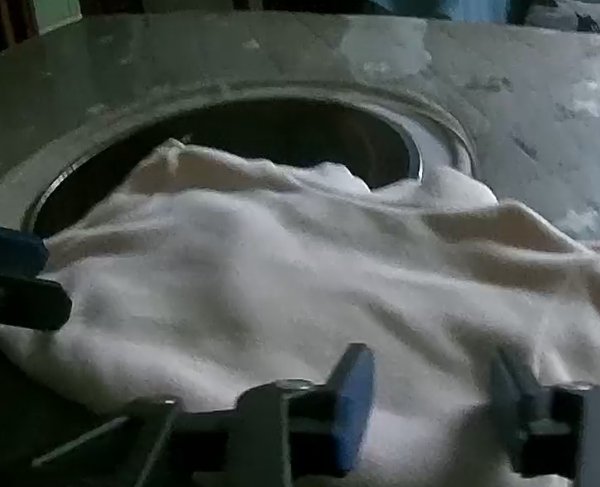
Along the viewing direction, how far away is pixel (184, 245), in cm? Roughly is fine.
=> approx. 20 cm
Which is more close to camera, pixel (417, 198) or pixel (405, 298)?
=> pixel (405, 298)
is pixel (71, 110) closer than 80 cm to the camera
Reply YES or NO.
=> YES
